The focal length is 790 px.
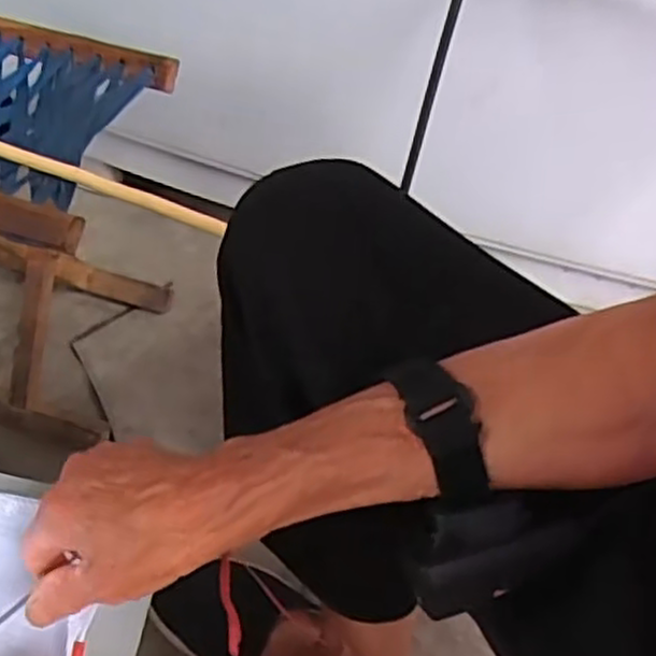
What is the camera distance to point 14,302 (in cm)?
84.2

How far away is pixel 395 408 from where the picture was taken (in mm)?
345

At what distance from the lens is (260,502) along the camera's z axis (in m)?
0.336

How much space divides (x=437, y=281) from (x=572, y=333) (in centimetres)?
8.9

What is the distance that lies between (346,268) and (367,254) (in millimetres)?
13

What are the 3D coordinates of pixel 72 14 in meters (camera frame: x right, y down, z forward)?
(-0.260, -0.314, 0.792)

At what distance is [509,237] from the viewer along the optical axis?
2.582 feet

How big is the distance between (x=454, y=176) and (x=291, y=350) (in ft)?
1.281

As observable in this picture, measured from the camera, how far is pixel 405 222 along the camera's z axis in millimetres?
419

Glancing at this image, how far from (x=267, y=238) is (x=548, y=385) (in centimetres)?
16.0

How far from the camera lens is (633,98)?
26.26 inches

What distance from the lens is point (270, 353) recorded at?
402 mm

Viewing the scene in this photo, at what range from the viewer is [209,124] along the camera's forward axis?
0.795 meters

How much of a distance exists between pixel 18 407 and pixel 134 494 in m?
0.439

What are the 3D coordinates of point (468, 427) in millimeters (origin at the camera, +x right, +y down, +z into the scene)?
(56, 42, 332)

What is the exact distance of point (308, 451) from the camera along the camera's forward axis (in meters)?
0.338

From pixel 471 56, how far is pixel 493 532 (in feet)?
1.407

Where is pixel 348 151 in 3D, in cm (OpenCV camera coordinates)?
(1.7, -18.1, 84.6)
